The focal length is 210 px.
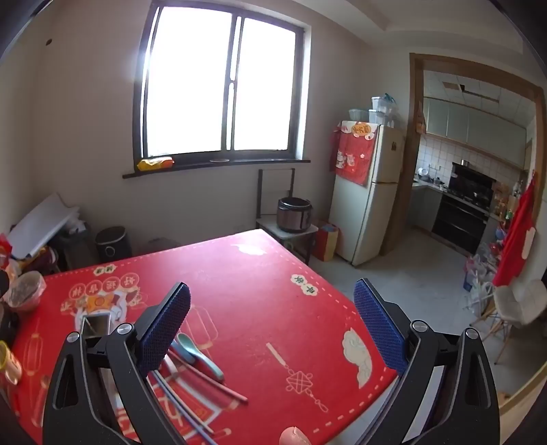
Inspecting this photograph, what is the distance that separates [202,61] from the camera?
3.752 feet

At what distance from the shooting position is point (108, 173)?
1036 mm

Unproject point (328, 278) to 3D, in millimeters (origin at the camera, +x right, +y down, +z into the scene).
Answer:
(525, 456, 1819)

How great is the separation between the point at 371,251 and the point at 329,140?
1.217m

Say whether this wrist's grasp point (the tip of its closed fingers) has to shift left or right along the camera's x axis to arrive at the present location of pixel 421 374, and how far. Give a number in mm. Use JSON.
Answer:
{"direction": "right", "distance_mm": 49}

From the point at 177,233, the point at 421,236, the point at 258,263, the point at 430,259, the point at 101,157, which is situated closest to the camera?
the point at 258,263

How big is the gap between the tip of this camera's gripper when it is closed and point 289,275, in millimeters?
570

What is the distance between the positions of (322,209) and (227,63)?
1701 millimetres

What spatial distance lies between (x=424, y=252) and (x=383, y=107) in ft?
6.340

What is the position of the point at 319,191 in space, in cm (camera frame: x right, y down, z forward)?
(51.0, -37.1, 210.9)

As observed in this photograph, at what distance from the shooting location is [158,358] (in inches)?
2.89

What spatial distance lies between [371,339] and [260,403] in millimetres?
314

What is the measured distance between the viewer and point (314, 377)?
14.14 inches

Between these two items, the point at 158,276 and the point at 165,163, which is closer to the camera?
the point at 158,276

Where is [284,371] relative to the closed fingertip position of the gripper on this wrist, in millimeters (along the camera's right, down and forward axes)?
(31, 270, 244)

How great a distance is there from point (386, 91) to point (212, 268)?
2.313 metres

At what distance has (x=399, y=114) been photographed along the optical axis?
1.601m

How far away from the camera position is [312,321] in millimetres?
509

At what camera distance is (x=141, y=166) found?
1.159 meters

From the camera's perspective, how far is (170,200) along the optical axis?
1.345m

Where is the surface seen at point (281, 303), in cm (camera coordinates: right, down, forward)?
(3.2, 21.4, 56.6)

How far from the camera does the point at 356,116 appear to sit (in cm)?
161.7

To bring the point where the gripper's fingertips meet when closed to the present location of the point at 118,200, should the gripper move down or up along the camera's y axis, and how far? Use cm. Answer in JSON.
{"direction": "up", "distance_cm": 21.5}

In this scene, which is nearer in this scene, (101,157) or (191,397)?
(191,397)

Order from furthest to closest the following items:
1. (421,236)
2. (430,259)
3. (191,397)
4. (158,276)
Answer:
(421,236)
(430,259)
(158,276)
(191,397)

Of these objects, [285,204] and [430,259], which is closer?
[285,204]

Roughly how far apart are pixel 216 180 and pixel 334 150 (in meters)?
1.157
